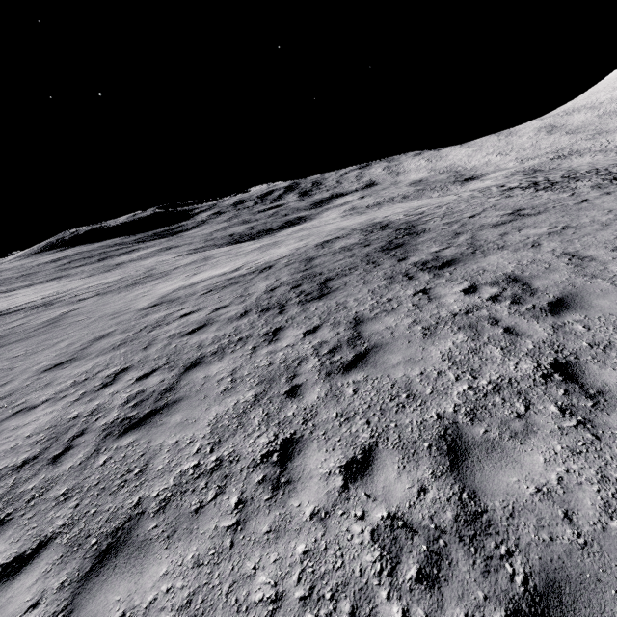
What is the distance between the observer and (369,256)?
43.4ft

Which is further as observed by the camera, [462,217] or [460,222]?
[462,217]

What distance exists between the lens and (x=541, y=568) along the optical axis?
8.17ft

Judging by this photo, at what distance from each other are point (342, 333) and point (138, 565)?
5.13 meters

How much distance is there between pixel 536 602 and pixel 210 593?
2705 millimetres

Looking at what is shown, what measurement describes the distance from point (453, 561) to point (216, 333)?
7560mm

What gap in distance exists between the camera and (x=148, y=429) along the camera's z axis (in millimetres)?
5406

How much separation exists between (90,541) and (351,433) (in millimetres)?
3384

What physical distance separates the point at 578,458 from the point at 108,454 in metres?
6.41

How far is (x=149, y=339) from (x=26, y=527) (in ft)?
20.0

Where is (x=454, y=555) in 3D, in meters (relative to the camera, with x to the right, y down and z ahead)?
(1.28, 2.16, 2.70)

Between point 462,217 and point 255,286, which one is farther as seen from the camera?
point 462,217

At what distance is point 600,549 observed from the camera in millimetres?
2520

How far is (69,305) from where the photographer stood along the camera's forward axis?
18.0 metres

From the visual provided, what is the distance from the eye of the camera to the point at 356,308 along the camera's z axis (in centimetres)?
827

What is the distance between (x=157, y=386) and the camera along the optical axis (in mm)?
6801

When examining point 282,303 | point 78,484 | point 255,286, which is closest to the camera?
point 78,484

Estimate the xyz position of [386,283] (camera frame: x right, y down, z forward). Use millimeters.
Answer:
(2406, -762, 9562)

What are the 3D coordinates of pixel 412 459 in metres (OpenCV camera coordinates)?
(1.23, 1.79, 3.67)

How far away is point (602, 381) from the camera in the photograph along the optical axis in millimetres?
4117

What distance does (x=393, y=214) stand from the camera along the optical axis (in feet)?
88.0

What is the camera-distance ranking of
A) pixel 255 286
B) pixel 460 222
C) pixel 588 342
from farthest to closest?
pixel 460 222 → pixel 255 286 → pixel 588 342

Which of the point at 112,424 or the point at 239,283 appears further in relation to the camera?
the point at 239,283
